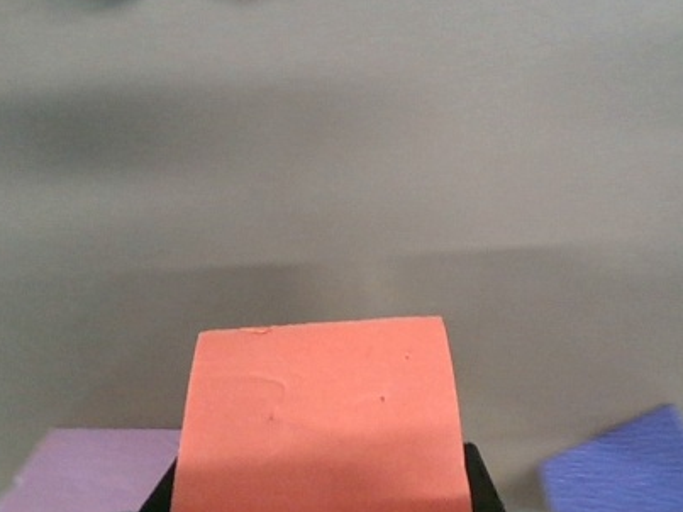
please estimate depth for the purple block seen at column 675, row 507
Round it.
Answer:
0.22 m
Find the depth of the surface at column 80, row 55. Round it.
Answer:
0.22 m
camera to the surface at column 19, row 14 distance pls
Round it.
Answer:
0.22 m
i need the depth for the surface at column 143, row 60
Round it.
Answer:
0.22 m
